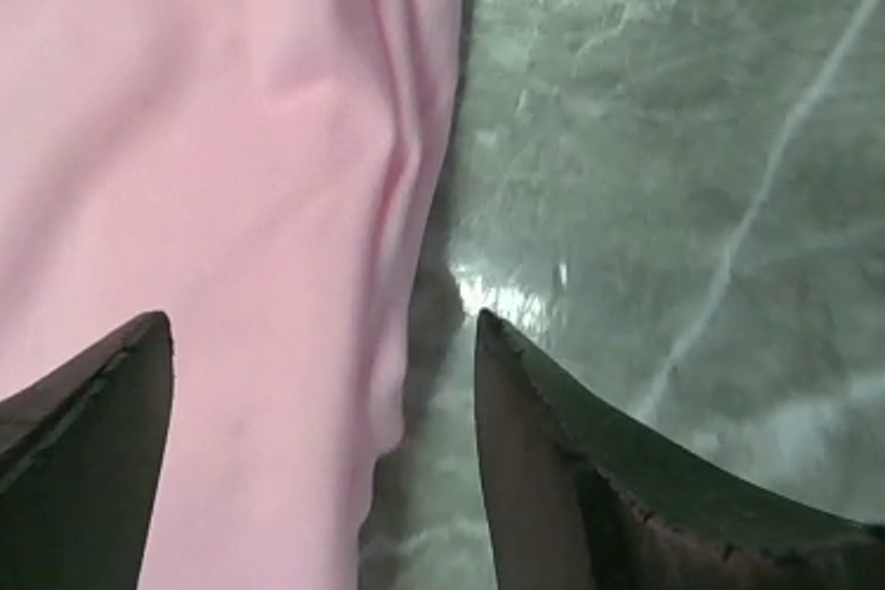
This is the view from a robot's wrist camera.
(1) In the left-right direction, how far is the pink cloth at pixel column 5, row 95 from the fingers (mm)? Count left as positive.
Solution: +83
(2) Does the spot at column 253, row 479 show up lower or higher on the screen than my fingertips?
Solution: lower
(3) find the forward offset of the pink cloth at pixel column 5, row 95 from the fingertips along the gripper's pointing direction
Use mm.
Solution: 92
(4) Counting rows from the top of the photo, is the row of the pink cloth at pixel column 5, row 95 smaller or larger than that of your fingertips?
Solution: smaller
